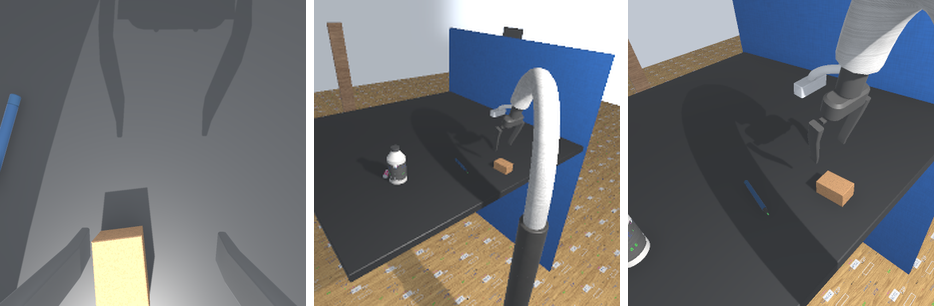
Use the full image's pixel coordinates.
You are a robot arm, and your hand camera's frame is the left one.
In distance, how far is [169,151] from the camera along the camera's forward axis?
20.8cm

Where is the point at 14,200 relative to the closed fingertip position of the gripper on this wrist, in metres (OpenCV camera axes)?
(-0.140, -0.007, 0.079)

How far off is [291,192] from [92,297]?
227 mm

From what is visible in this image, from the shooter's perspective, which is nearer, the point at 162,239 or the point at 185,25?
the point at 162,239

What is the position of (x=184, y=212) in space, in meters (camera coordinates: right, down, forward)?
(0.032, 0.061, 0.200)

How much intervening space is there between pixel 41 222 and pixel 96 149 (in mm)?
90

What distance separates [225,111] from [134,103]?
0.101m

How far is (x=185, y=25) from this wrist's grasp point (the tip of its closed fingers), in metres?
0.236

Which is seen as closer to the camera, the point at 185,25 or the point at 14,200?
the point at 14,200

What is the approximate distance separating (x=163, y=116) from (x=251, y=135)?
98 millimetres

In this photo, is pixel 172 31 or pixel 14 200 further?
pixel 172 31

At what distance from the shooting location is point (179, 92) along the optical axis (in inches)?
8.53

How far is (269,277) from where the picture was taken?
19.5 cm

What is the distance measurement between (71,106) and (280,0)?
27.9 centimetres

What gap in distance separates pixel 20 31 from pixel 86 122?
0.130m

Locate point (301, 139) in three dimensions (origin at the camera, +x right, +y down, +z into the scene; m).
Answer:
(0.163, -0.015, 0.214)

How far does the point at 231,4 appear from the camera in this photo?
233 millimetres

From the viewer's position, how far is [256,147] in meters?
0.211

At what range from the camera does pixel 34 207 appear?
19.6 cm

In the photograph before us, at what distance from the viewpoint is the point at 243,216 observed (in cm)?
20.2

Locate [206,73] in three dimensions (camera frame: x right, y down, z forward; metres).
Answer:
(0.061, -0.090, 0.220)

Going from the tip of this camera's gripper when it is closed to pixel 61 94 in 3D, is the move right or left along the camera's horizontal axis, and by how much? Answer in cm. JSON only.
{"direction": "left", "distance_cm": 10.0}

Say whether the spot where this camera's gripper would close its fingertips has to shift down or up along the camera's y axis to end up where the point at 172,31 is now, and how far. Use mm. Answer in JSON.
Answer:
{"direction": "up", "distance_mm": 196}

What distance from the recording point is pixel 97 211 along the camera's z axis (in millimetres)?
198

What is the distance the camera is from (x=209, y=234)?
0.650ft
